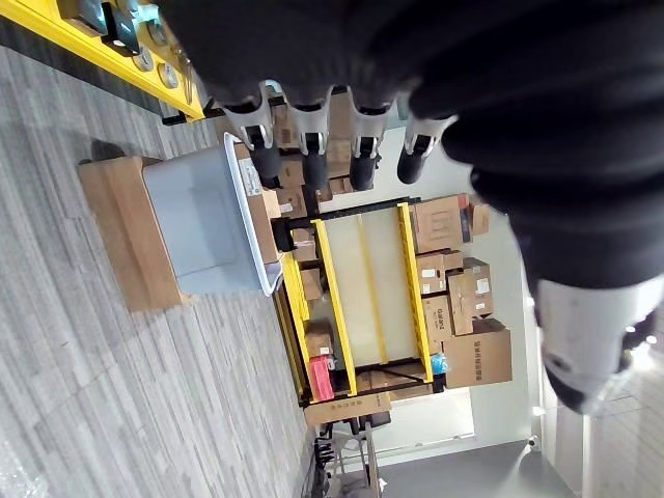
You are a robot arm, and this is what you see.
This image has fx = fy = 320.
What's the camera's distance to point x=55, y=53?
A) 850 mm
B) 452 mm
A
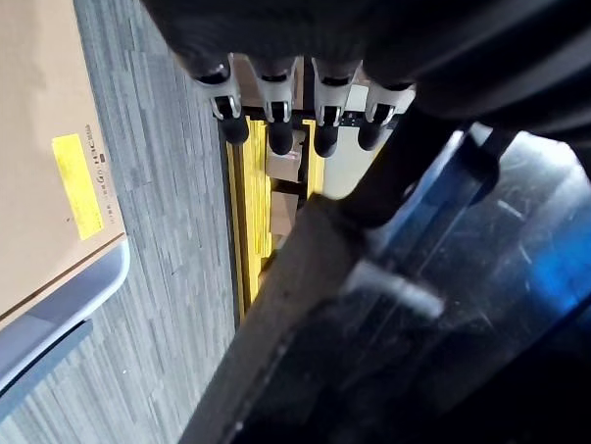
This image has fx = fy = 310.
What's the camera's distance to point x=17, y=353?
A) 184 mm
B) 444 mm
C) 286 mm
C
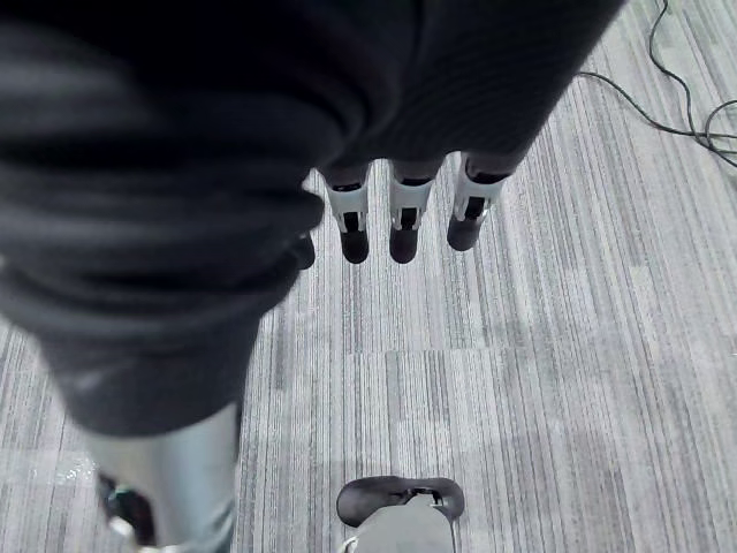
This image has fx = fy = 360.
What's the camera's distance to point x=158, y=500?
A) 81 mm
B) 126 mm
B
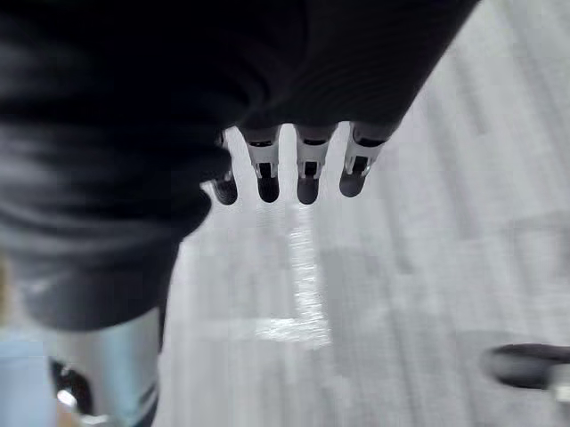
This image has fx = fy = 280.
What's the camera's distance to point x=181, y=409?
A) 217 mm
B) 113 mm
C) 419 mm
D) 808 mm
D
